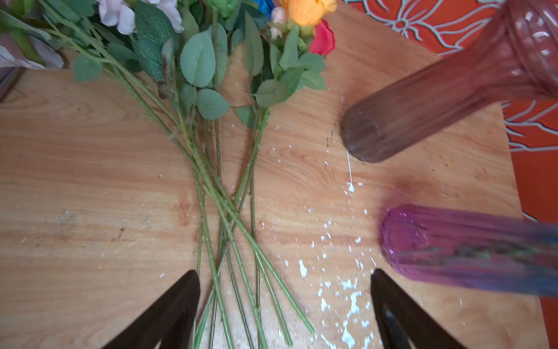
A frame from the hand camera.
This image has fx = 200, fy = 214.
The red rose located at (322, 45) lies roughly 30 centimetres from the fingertips.
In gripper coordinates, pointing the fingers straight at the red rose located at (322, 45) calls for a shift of 6 centimetres to the right and 11 centimetres up.
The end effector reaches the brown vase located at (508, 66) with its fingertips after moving 18 centimetres to the right, 9 centimetres up and 11 centimetres forward.
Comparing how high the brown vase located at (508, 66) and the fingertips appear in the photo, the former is higher.
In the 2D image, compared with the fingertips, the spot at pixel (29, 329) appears lower.
